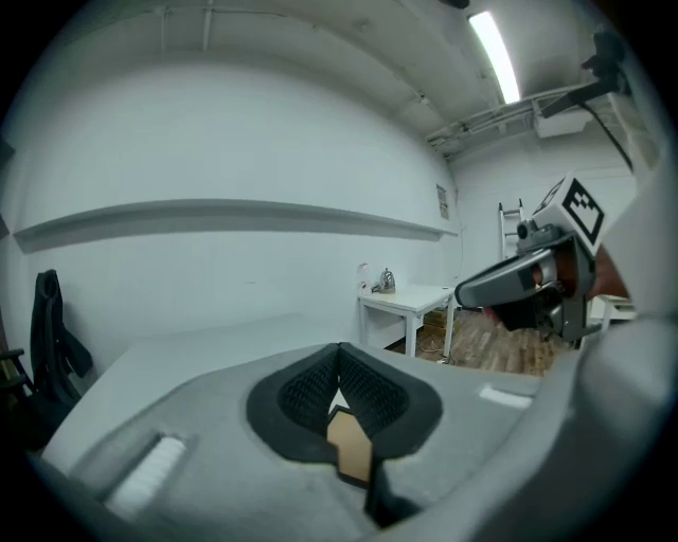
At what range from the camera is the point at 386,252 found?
1371 millimetres

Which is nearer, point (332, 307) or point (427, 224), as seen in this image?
point (332, 307)

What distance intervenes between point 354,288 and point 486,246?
2677 mm

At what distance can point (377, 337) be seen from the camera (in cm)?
137.0

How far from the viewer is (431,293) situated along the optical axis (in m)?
1.175

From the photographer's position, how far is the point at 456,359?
1260 millimetres

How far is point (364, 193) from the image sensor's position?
114.7cm

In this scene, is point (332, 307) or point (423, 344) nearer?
point (332, 307)

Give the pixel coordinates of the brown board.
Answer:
[349,448]

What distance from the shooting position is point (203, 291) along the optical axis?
2.076 feet

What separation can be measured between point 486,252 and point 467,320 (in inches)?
48.14

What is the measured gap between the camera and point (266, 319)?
80.0 cm

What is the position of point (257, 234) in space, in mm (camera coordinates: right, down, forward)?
(-425, -186, 773)

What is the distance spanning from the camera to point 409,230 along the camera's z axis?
155.1 cm

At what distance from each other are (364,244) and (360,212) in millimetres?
252

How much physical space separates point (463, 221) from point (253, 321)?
10.978 feet

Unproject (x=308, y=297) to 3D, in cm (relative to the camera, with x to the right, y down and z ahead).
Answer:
(-18.9, 17.6, 97.7)

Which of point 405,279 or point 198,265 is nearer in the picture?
point 198,265
